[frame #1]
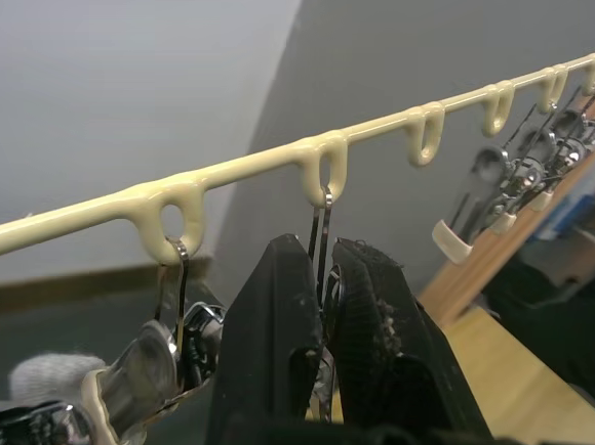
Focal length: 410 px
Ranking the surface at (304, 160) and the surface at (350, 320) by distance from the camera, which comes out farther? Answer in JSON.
{"result": "surface at (304, 160)"}

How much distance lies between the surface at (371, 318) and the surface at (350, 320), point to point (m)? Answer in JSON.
{"result_m": 0.007}

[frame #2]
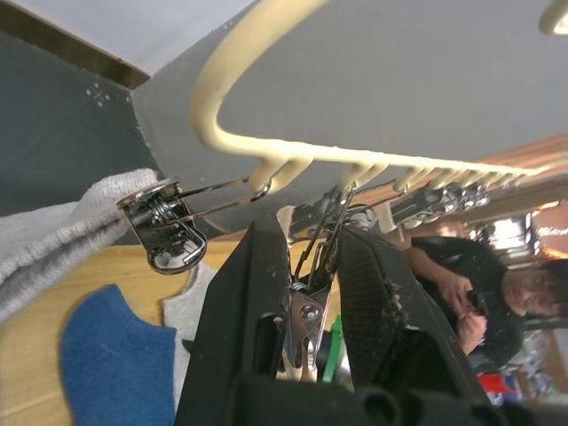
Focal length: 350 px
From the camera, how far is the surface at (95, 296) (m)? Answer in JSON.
{"result_m": 0.291}

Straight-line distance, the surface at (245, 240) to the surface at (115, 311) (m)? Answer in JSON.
{"result_m": 0.266}

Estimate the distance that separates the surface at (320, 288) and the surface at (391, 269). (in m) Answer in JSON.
{"result_m": 0.040}

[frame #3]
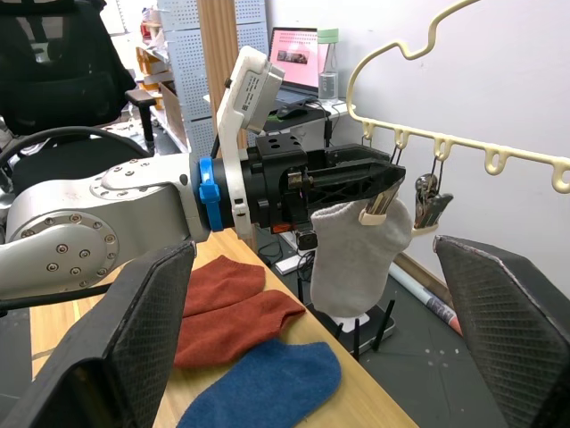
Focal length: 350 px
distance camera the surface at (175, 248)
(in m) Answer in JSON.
{"result_m": 0.094}

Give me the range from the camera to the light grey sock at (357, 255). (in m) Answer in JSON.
{"result_m": 0.340}

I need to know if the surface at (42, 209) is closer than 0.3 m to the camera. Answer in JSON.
{"result": true}

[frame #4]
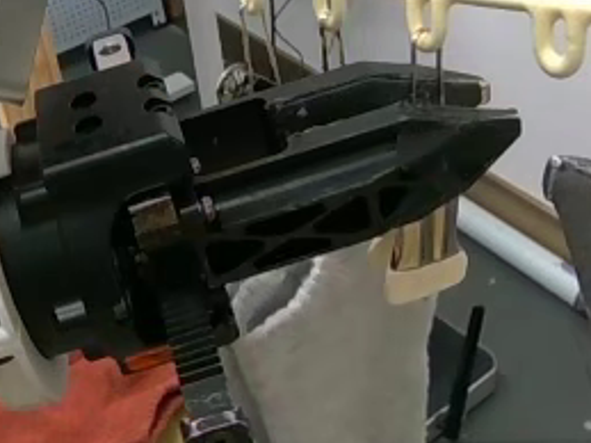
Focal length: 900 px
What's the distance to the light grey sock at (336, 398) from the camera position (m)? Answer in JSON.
{"result_m": 0.336}

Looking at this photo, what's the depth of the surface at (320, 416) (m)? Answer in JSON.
{"result_m": 0.340}

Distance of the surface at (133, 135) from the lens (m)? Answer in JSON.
{"result_m": 0.189}

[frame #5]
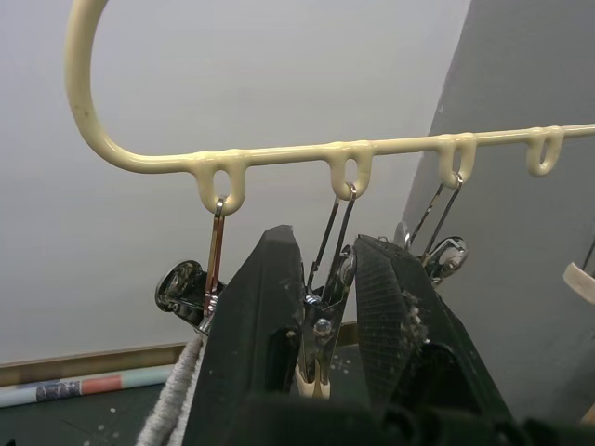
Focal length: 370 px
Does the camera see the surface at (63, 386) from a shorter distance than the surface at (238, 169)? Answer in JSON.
{"result": false}

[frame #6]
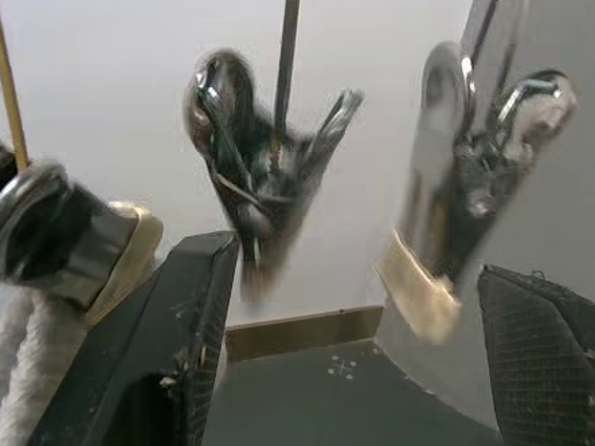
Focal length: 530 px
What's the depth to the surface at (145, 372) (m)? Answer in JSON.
{"result_m": 0.065}

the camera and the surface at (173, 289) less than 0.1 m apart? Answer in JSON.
{"result": true}

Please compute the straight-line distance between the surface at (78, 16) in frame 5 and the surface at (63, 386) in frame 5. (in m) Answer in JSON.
{"result_m": 0.997}

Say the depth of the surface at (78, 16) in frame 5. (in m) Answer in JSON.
{"result_m": 0.100}

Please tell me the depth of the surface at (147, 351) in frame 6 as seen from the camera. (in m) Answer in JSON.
{"result_m": 0.067}

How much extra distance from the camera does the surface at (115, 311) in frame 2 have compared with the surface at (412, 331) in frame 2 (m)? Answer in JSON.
{"result_m": 0.235}

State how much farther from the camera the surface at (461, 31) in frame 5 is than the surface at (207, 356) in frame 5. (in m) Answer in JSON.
{"result_m": 0.738}

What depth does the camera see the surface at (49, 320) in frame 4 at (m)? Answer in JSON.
{"result_m": 0.195}

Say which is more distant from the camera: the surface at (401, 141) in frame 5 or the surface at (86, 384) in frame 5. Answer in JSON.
{"result": "surface at (86, 384) in frame 5"}

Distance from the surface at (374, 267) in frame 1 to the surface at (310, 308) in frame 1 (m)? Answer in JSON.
{"result_m": 0.018}

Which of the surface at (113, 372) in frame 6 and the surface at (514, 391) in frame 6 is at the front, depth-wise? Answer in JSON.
{"result": "surface at (113, 372) in frame 6"}

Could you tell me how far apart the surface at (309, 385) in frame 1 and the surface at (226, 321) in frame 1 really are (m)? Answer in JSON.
{"result_m": 0.020}

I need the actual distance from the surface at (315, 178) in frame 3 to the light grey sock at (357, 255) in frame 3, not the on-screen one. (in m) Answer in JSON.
{"result_m": 0.129}

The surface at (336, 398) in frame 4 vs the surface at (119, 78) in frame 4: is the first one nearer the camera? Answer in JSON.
{"result": false}

